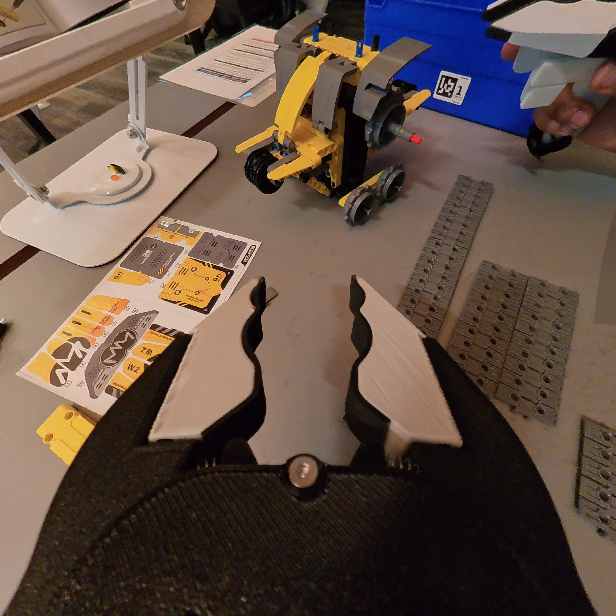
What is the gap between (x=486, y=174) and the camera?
0.996ft

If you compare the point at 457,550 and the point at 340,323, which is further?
the point at 340,323

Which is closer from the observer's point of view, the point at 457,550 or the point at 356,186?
the point at 457,550

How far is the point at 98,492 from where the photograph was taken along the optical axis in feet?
0.17

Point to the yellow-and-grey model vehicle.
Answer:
(333, 126)

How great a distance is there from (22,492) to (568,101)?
19.63 inches

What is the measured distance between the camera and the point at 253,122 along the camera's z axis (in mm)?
379

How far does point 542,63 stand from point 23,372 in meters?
0.46

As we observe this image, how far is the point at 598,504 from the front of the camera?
0.15 metres

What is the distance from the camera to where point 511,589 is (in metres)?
0.04

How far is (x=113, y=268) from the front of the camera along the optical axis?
10.13 inches

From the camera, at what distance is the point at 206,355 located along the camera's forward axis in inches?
3.33

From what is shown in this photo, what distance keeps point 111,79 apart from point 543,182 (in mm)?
3208

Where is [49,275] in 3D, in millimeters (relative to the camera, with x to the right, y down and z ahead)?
(-255, -32, 255)

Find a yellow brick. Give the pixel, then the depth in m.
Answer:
(66,433), 0.178 m

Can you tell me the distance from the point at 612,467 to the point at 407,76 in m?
0.47

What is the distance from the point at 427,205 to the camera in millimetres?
284

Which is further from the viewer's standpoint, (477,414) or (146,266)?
(146,266)

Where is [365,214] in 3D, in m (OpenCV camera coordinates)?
(0.058, -0.095, 0.264)
